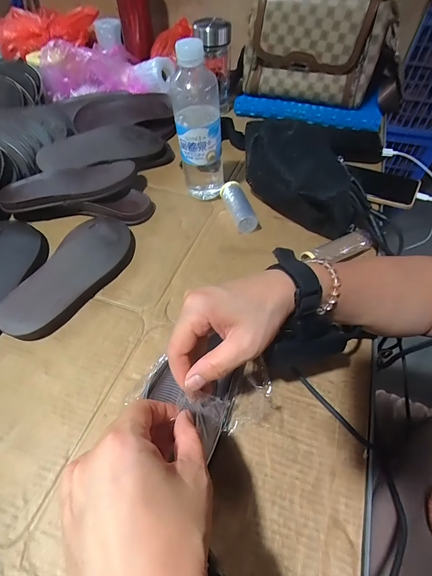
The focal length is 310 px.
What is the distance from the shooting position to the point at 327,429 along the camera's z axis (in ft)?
0.986

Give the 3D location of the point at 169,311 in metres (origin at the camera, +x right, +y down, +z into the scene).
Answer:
(-0.058, 0.028, 0.380)

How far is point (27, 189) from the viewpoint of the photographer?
1.574ft

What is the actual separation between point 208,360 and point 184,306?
0.046 meters

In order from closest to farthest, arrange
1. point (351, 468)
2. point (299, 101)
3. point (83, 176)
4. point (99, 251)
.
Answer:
point (351, 468)
point (99, 251)
point (83, 176)
point (299, 101)

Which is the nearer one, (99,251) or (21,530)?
(21,530)

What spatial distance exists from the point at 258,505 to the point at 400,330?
0.218m

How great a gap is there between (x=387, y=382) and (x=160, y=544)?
1064mm

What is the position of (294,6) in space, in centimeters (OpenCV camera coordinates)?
(14.5, -52.0, 56.7)

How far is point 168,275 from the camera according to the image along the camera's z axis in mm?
415

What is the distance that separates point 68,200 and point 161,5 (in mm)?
628

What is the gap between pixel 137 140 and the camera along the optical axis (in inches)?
21.86

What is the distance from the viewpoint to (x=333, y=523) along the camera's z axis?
0.838 ft

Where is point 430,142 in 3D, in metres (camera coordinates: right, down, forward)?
(0.938, -0.638, 1.346)

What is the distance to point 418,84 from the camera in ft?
3.851

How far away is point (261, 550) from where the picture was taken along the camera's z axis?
24.5 cm

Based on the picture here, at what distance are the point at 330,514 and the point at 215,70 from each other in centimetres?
77.9

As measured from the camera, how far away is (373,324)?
0.310 m

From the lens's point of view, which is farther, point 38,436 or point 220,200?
point 220,200

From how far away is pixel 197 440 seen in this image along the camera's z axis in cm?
20.6

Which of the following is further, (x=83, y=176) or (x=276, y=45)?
(x=276, y=45)

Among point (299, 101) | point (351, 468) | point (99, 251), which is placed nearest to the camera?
point (351, 468)

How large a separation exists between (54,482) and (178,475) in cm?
16.6
